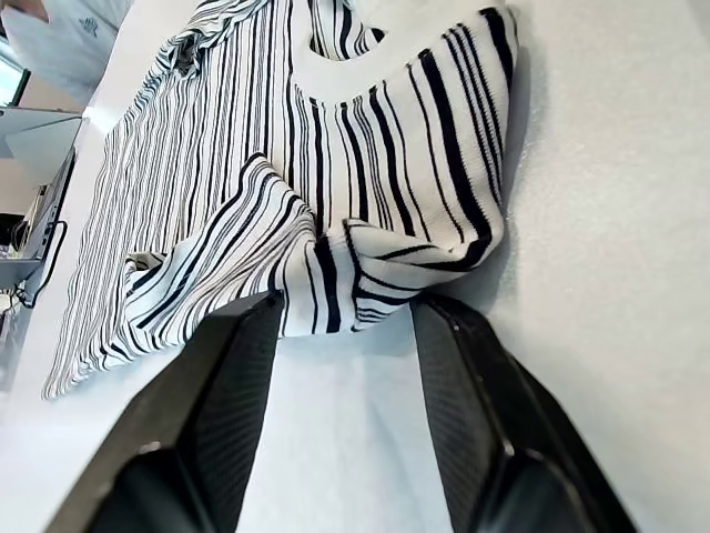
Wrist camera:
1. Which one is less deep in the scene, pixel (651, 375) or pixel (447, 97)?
pixel (651, 375)
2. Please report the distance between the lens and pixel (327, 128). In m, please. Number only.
0.143
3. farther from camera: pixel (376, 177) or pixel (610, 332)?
pixel (376, 177)
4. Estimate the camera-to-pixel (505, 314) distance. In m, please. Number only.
0.090
